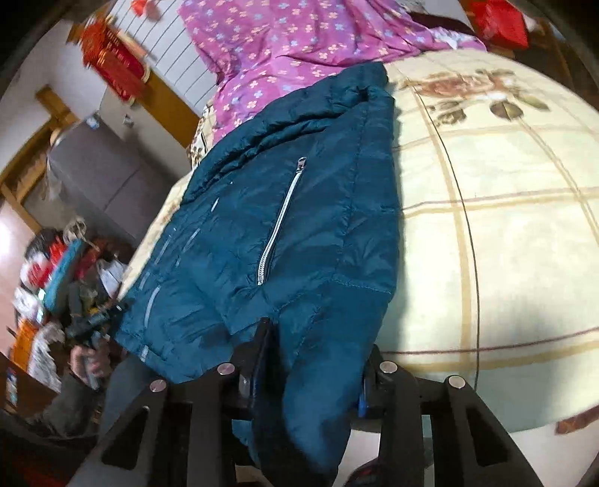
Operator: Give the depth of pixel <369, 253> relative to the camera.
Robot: Pixel <369, 253> sits about 0.119 metres away.
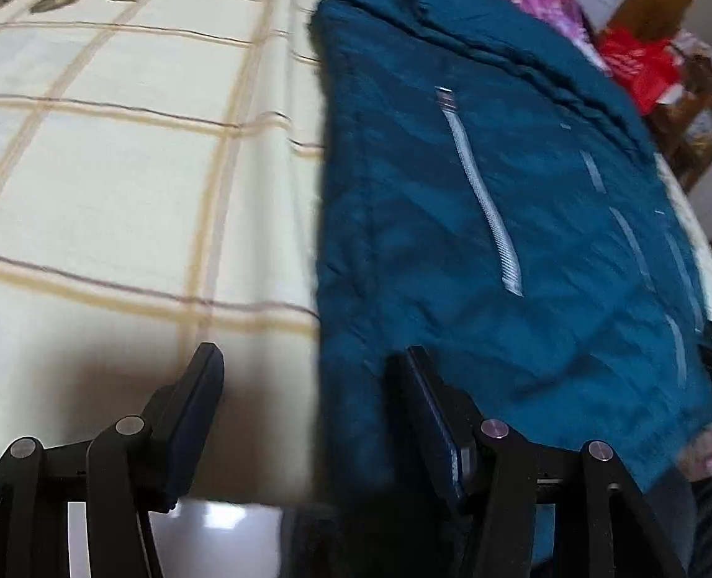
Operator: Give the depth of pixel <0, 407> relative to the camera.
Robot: Pixel <0, 407> sits about 0.082 metres away.
